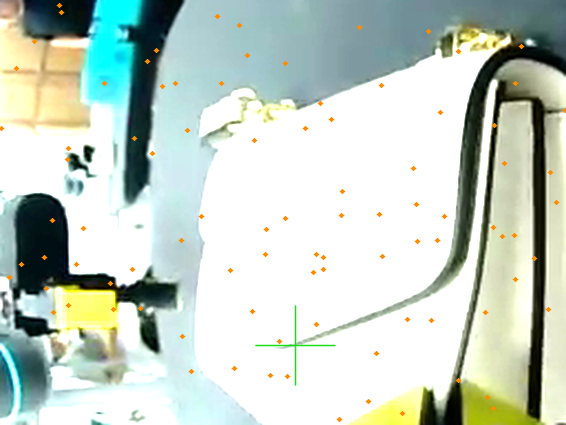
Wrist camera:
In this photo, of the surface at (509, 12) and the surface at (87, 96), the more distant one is the surface at (87, 96).
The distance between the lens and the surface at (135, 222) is 2814 mm.
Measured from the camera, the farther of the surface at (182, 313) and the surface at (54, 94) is the surface at (54, 94).
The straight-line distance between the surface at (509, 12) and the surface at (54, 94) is 3297 mm.
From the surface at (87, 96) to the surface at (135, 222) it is 1338 mm.
